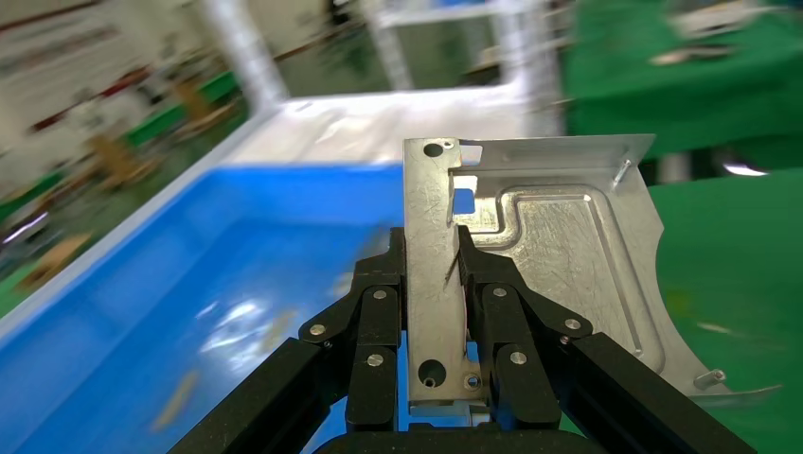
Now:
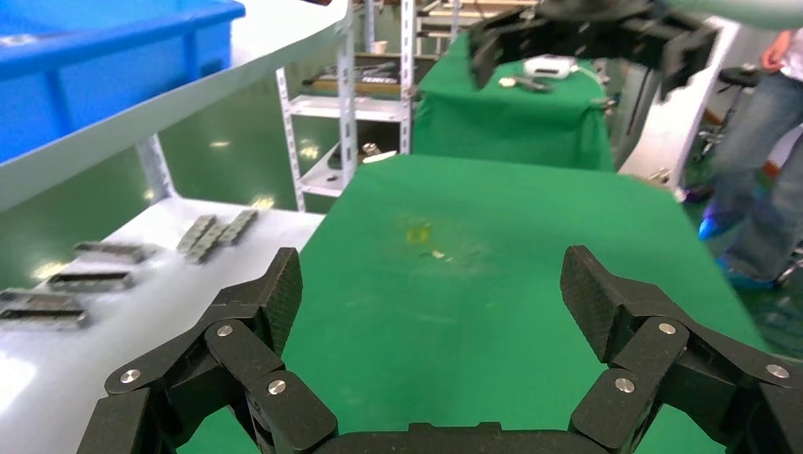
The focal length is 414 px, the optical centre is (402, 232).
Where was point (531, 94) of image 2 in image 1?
[707, 64]
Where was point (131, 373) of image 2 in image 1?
on the gripper
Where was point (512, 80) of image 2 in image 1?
[674, 55]
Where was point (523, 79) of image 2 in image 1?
[690, 50]
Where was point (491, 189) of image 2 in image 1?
[733, 220]
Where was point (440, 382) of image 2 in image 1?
out of view
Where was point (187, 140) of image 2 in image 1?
hidden
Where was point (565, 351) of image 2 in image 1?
out of view
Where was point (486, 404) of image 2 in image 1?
out of view
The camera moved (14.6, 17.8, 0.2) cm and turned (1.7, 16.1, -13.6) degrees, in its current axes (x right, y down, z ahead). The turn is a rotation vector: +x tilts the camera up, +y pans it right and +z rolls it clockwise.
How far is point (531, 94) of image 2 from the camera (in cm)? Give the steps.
Match in image 1: (707, 64)
Lens distortion: small
With the camera's turn undone = (707, 64) rotated by (-1.7, -16.1, 13.6) degrees = (577, 154)
Shift in y = 154 - 94 = 60 px
Pixels from centre = 154 - 232 = -78 px
Depth = (focal length × move down - pixels from centre × move ahead) / shift = (414 × 17.8 - (-78) × 0.2) / 60 = (7369.2 - (-15.6)) / 60 = 7384.8 / 60 = 123.1 cm
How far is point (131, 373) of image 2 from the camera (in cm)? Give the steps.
Match in image 1: it moves with the camera, so can't triangulate
Estimated depth ≈ 9.4 cm
